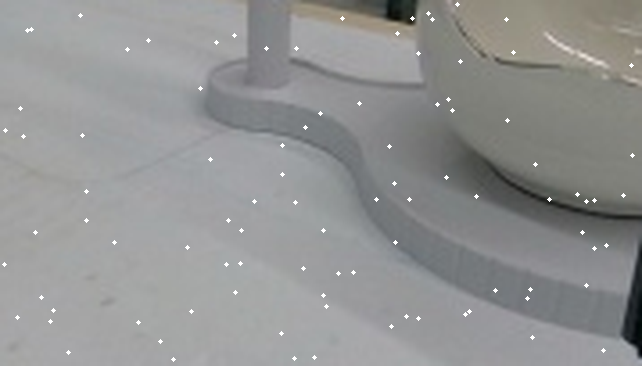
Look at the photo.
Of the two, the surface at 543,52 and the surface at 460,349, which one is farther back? The surface at 543,52
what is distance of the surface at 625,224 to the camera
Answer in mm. Approximately 272 mm
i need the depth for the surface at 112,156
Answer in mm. Approximately 325 mm
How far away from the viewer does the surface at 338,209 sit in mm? Approximately 298 mm
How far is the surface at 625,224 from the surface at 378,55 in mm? Approximately 200 mm
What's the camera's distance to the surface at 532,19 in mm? Approximately 310 mm
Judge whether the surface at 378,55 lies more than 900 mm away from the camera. No
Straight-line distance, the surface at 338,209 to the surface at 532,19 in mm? Approximately 102 mm
